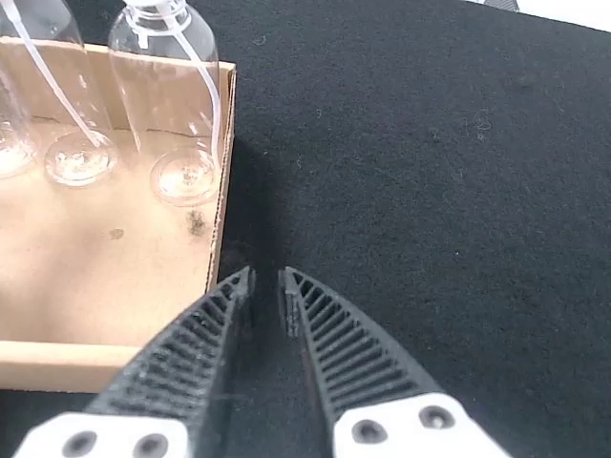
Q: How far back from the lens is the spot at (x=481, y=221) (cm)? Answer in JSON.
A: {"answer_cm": 28.7}
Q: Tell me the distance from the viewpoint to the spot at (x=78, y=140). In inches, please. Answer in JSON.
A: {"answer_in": 10.7}
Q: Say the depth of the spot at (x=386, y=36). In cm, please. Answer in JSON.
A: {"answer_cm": 38.0}
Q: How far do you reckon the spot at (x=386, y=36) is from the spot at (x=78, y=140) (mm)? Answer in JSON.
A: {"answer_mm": 264}
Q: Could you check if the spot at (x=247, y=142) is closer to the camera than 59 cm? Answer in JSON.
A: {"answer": true}
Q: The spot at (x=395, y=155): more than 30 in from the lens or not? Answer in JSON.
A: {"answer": false}
